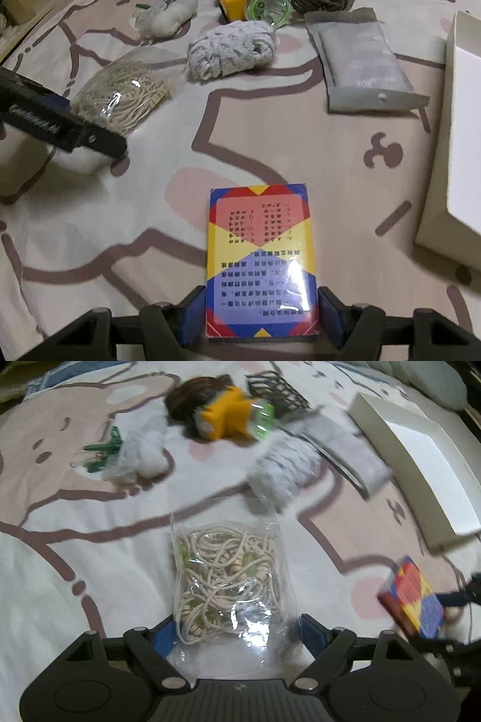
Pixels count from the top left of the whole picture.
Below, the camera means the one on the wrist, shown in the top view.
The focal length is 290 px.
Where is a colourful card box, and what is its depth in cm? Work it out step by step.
Position in the image: (260, 259)
Opposite edges: (206, 264), (314, 262)
Span in pixels = √((314 - 206)² + (264 - 262)²) = 108 px
Actual span ≈ 5.4 cm
Depth = focal length × actual span / span in pixels = 290 × 5.4 / 108 = 14.5 cm
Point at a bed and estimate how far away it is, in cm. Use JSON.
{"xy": [103, 223], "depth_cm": 19.5}
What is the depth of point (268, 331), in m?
0.13
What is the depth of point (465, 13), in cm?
19.8
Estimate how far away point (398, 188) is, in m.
0.19
